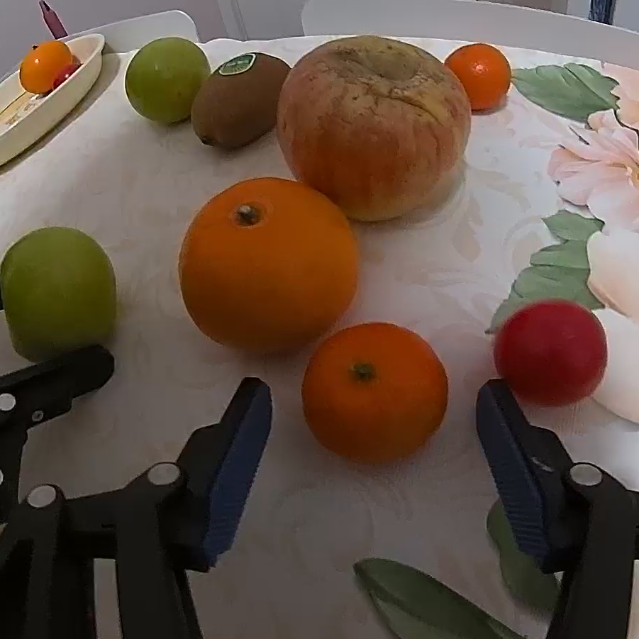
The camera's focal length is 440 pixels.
[request] For the small orange at (375, 385), is its width over 5.3 centimetres? Reply YES or NO.
[reply] NO.
[request] depth from camera for the kiwi at (237, 101)
[reply] 18.8 centimetres.
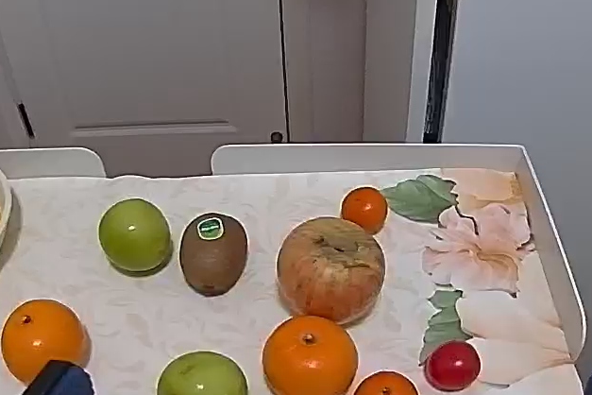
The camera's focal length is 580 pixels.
[request] For the kiwi at (216, 247), is its width over 9 centimetres? Reply YES or NO.
[reply] NO.
[request] depth from camera for the kiwi at (216, 247)
[reply] 40.2 centimetres.
